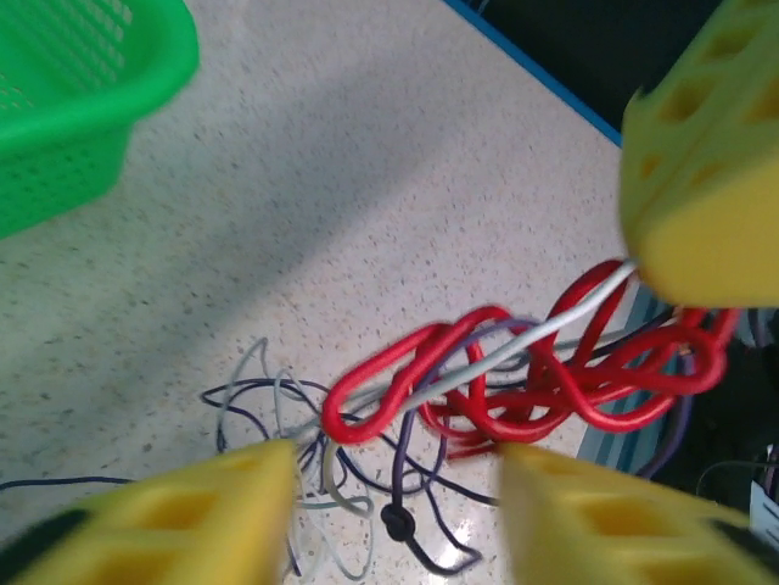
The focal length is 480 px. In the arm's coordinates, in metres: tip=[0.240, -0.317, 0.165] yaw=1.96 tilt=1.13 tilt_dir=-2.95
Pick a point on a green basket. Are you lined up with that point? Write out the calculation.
Green basket: pixel (88, 66)
Going straight down, the gripper lands at: (395, 466)
Error right in the image ≈ -0.139 m
Error up in the image ≈ 0.216 m
Image right, in the arm's axes = (cos(yaw), sin(yaw)) = (cos(1.96), sin(1.96)) = (-0.379, 0.925)
Image up, in the arm's axes = (-sin(yaw), cos(yaw)) = (-0.925, -0.379)
Move = error right · image right + error up · image up = -0.139 · (-0.379, 0.925) + 0.216 · (-0.925, -0.379) = (-0.147, -0.210) m
New position = tip + move = (0.240, -0.317) + (-0.147, -0.210) = (0.093, -0.527) m
Length of the move = √((-0.147)² + (-0.210)²) = 0.256 m
Lined up (within 0.02 m)? 0.256 ≥ 0.02, so no
